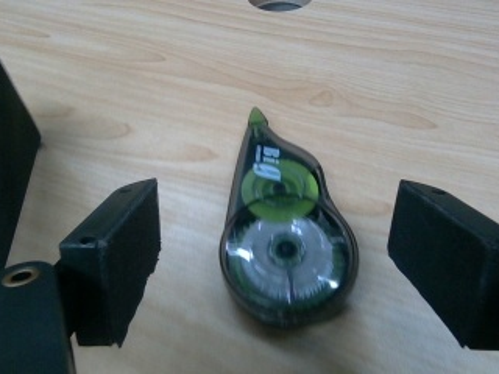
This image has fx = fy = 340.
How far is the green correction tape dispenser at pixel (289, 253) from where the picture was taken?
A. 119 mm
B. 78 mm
A. 119 mm
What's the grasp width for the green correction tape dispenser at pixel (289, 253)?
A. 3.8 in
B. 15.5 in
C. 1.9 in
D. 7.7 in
C. 1.9 in
